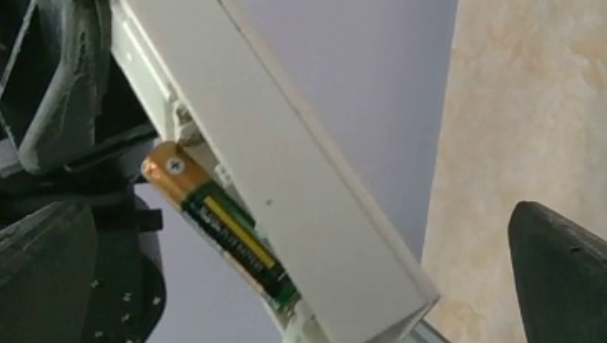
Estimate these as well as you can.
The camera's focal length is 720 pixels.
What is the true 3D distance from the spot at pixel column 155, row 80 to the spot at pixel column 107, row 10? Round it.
2 cm.
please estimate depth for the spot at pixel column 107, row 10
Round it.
15 cm.
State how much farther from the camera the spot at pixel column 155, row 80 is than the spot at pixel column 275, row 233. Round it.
2 cm.
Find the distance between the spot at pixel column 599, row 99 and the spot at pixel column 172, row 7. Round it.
42 cm.
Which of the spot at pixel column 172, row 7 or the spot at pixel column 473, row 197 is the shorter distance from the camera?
The spot at pixel column 172, row 7.
